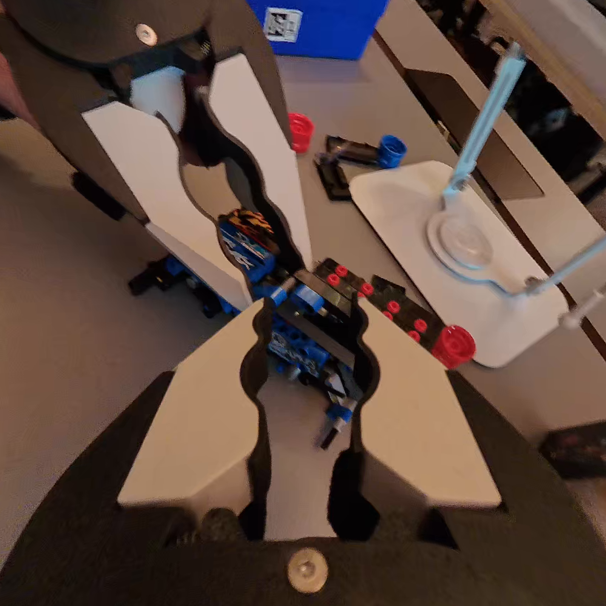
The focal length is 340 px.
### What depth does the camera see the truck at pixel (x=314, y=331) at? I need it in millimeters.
167 mm.

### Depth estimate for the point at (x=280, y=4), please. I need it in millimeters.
392 mm.

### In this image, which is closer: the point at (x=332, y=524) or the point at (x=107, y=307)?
The point at (x=332, y=524).

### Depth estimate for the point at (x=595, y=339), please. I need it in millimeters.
345 mm.

